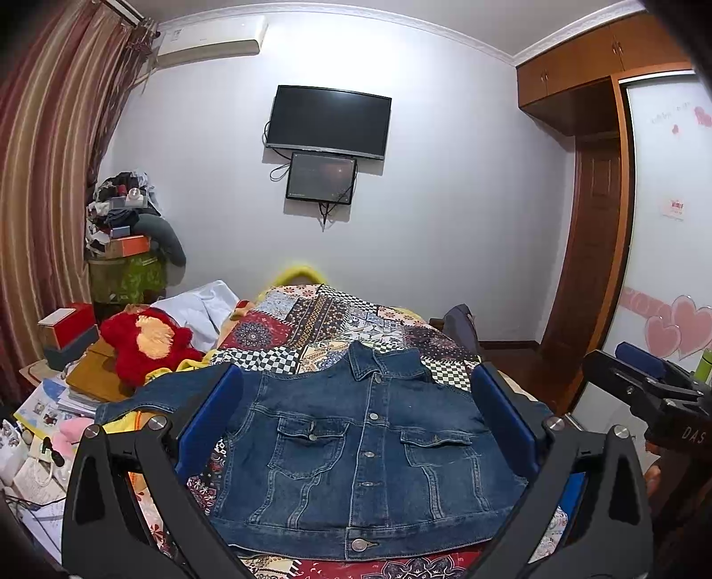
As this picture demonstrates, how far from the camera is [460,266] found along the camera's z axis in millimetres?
1923

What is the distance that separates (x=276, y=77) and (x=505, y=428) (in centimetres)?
206.7

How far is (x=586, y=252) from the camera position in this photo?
166.5cm

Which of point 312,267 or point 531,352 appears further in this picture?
point 531,352

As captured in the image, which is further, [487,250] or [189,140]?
[487,250]

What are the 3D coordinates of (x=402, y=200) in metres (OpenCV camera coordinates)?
(0.302, -0.575, 1.745)

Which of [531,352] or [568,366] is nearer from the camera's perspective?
[568,366]

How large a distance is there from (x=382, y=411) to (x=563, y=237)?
97.64 inches

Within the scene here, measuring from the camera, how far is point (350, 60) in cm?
141.3

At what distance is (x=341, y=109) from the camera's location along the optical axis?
1.471 m

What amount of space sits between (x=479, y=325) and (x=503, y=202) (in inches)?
39.89

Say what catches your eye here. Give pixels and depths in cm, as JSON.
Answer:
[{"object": "patchwork bedspread", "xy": [312, 321], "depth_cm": 89.2}, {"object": "white cloth", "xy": [200, 303], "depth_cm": 100.0}, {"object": "red plush toy", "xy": [143, 339], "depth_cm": 55.1}, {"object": "dark blue denim jacket", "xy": [370, 468], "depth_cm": 34.2}]

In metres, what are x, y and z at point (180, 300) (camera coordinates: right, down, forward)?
(-0.729, 0.059, 0.963)

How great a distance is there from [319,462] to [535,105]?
8.297ft

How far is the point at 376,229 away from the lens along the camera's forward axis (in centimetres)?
178.3

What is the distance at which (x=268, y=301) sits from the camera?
36.27 inches

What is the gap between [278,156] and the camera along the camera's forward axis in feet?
5.160

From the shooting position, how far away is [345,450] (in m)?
0.402
